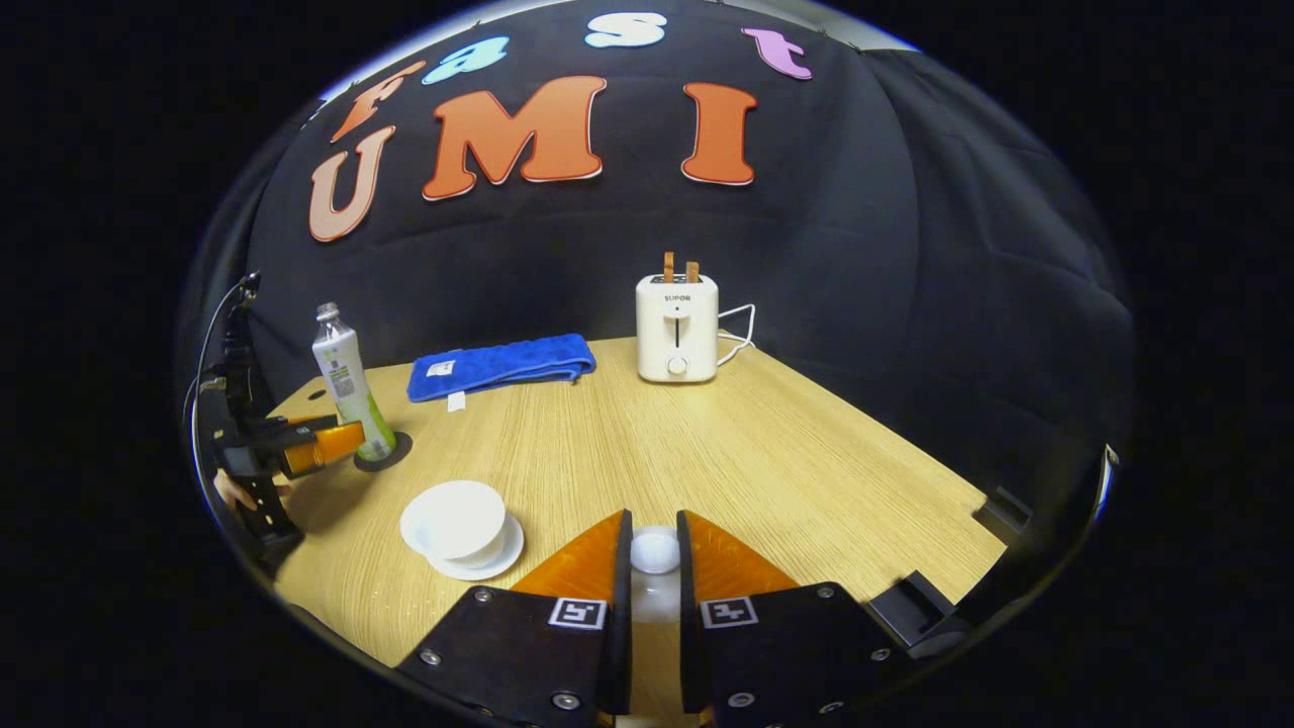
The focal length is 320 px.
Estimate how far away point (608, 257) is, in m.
0.623
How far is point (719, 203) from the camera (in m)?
0.614
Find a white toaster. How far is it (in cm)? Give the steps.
Location: (675, 304)
Edge pixels: (637, 328), (717, 328)
Apparent size = 717 - 637 = 80 px
Actual size ≈ 11.9 cm
Depth = focal length × actual size / apparent size = 320 × 11.9 / 80 = 47.6 cm
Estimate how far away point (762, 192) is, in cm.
61.4
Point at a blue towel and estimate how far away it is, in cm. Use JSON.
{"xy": [546, 360], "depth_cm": 53.4}
